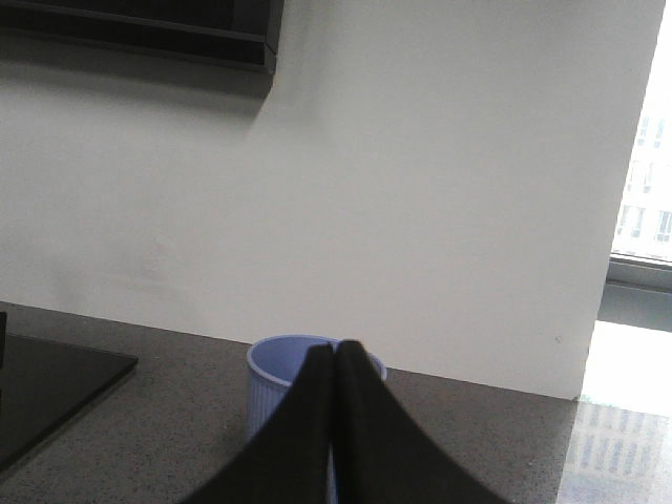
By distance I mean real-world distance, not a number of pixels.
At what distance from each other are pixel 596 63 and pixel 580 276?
220mm

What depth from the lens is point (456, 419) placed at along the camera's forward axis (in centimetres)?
49.4

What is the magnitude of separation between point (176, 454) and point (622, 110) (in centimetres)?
51.7

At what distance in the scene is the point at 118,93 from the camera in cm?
58.8

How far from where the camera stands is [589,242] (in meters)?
0.55

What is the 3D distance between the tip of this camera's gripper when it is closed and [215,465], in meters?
0.30

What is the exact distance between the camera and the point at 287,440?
0.07 metres

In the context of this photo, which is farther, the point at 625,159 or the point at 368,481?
the point at 625,159

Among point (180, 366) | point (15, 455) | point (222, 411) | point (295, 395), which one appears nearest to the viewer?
point (295, 395)

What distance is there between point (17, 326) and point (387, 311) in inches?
15.86

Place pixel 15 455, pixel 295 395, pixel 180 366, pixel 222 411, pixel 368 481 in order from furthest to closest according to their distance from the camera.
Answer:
pixel 180 366 → pixel 222 411 → pixel 15 455 → pixel 295 395 → pixel 368 481

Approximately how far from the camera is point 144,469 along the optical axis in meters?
0.35

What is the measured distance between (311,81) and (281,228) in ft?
0.55

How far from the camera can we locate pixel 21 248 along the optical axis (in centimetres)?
61.4

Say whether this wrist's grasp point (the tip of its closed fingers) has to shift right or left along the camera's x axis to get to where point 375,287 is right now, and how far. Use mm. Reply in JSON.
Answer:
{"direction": "right", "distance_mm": 40}

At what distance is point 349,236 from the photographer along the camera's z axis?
587 millimetres

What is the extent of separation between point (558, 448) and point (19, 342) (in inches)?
20.30

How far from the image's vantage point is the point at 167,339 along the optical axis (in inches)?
22.90

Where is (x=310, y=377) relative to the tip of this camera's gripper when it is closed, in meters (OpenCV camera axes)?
(-0.006, -0.007, -0.023)

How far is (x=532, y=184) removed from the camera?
550 millimetres

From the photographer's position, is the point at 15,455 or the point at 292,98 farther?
the point at 292,98

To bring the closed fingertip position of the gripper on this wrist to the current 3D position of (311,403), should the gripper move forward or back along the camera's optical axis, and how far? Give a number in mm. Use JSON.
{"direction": "back", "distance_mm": 32}

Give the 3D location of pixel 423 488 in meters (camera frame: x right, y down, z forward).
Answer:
(0.010, 0.030, 0.063)

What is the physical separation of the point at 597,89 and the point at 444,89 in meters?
0.15

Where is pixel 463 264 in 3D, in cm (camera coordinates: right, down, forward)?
(13.8, 2.6, 57.4)

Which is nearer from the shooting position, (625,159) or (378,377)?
(378,377)

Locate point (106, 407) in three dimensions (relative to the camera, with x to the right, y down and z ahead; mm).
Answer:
(-192, 137, 426)
